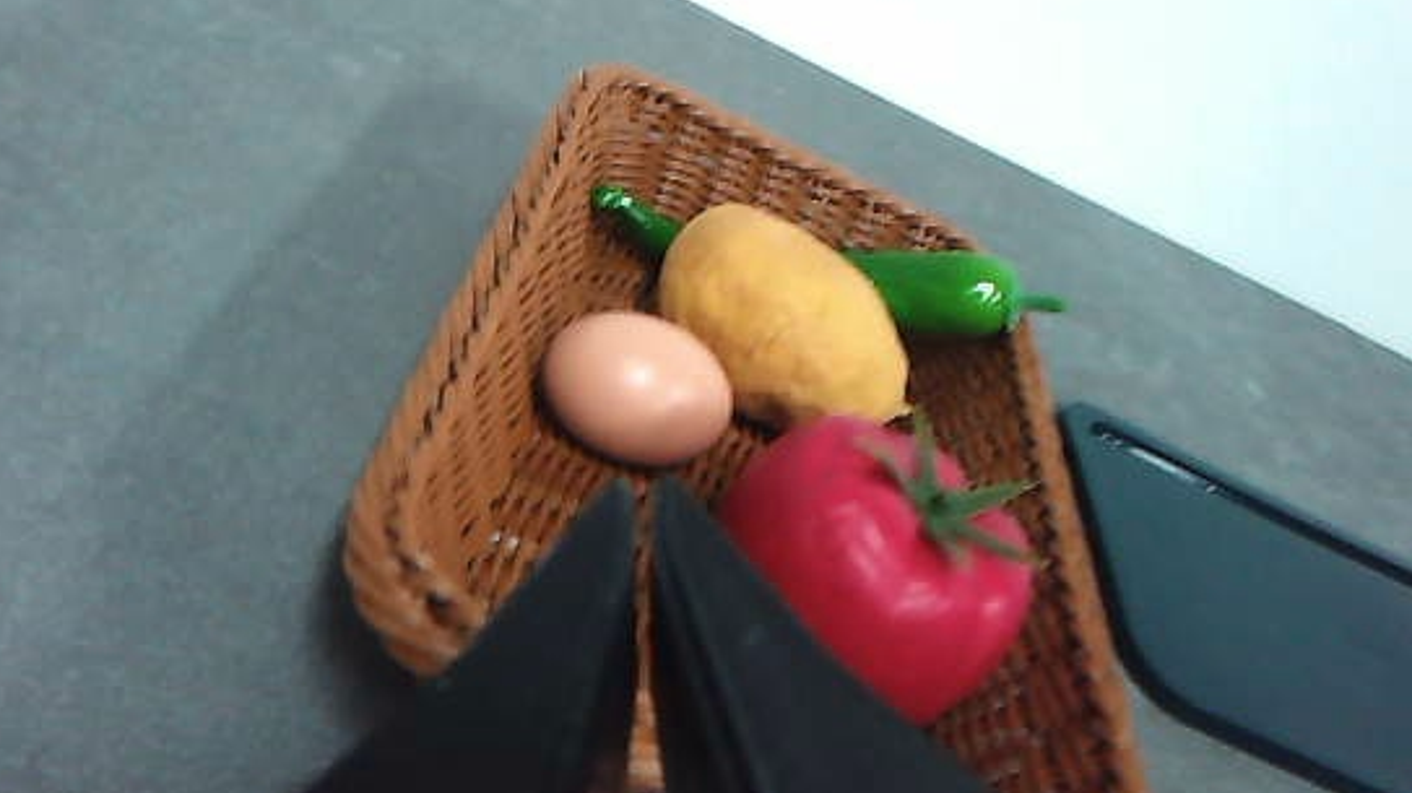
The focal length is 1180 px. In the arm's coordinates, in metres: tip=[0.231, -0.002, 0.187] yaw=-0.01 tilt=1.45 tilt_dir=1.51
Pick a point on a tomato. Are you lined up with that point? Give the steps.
Tomato: at (885, 568)
Where the gripper would land, going straight down: below the picture
Error right in the picture ≈ 0.102 m
Error up in the picture ≈ 0.116 m
Picture right, in the arm's axes = (cos(yaw), sin(yaw)) = (cos(-0.01), sin(-0.01)) = (1.000, -0.010)
Picture up, in the arm's axes = (-sin(yaw), cos(yaw)) = (0.010, 1.000)
Move = error right × picture right + error up × picture up = 0.102 × (1.000, -0.010) + 0.116 × (0.010, 1.000) = (0.103, 0.115) m
Target = tip + move = (0.231, -0.002) + (0.103, 0.115) = (0.334, 0.113) m
Length of the move = √(0.103² + 0.115²) = 0.154 m
Lined up (within 0.02 m)? 0.154 ≥ 0.02, so no
